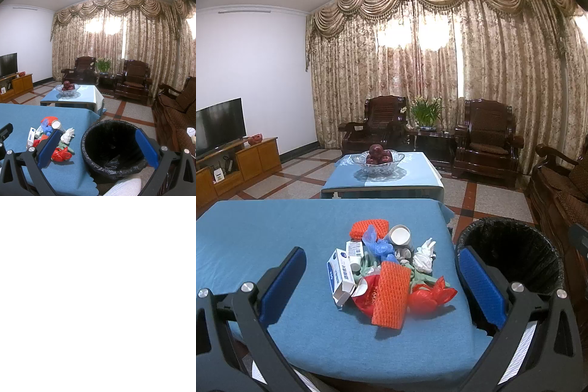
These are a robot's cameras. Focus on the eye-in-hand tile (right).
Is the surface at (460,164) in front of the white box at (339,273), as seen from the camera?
No

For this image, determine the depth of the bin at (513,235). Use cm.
Approx. 50.4 centimeters

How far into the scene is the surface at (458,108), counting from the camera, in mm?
Approx. 2413 millimeters

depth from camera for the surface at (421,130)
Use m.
Approx. 2.286 meters

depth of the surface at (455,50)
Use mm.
Approx. 1993 millimeters

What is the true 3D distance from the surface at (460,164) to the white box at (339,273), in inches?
Approx. 78.2 inches

